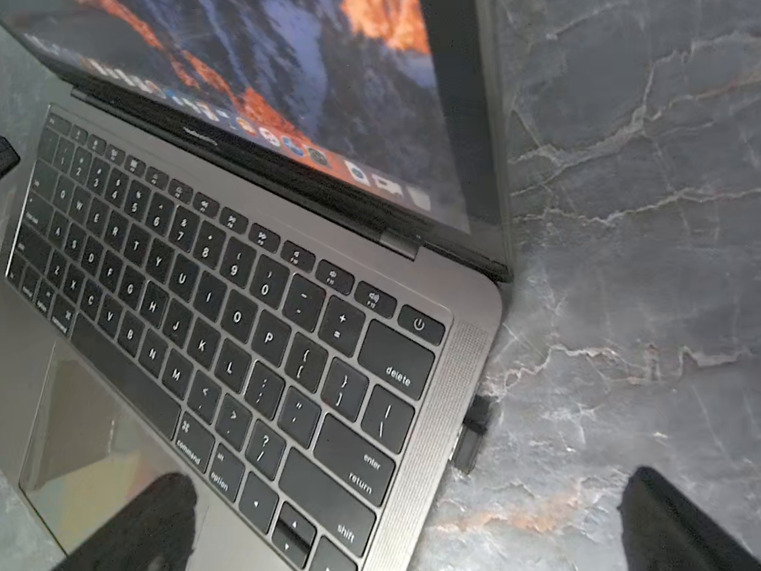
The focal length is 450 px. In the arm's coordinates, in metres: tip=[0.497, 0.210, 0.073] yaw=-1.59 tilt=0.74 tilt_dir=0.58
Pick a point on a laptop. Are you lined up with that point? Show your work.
Laptop: at (244, 312)
Spot straight below the gripper: (485, 448)
Error right in the image ≈ -0.102 m
Error up in the image ≈ 0.039 m
Image right, in the arm's axes = (cos(yaw), sin(yaw)) = (cos(-1.59), sin(-1.59)) = (-0.019, -1.000)
Image up, in the arm's axes = (-sin(yaw), cos(yaw)) = (1.000, -0.019)
Move = error right × image right + error up × image up = -0.102 × (-0.019, -1.000) + 0.039 × (1.000, -0.019) = (0.041, 0.101) m
Target = tip + move = (0.497, 0.210) + (0.041, 0.101) = (0.538, 0.311) m
Length of the move = √(0.041² + 0.101²) = 0.109 m
Lined up (within 0.02 m)? 0.109 ≥ 0.02, so no
